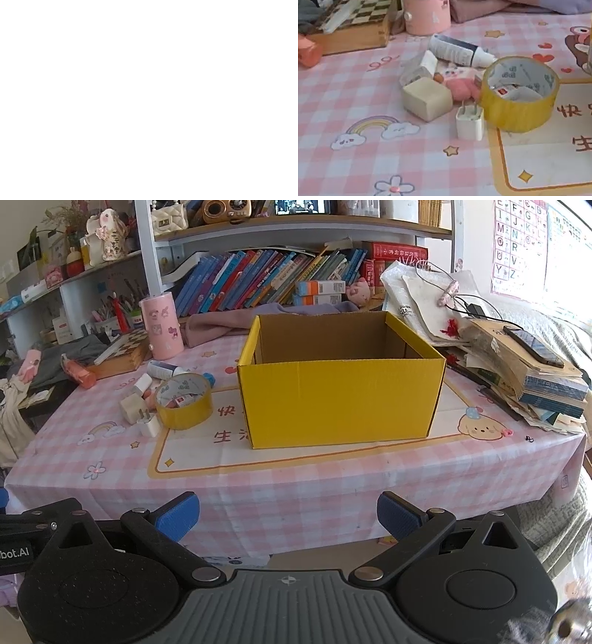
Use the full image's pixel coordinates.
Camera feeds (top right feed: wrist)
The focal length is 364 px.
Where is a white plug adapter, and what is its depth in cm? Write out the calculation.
Location: (469, 120)
Opposite edges: (469, 104), (469, 140)
Span in pixels = 140 - 104 = 36 px
Real span ~ 3.9 cm
Distance = focal length * real span / span in pixels = 364 * 3.9 / 36 = 39.4 cm
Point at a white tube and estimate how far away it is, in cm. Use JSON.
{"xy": [460, 49], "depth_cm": 49.4}
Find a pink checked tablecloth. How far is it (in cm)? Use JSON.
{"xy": [365, 178], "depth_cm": 35.4}
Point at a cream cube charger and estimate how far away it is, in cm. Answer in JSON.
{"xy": [427, 98], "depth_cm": 41.4}
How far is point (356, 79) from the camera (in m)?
0.519
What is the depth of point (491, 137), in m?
0.398
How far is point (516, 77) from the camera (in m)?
0.444
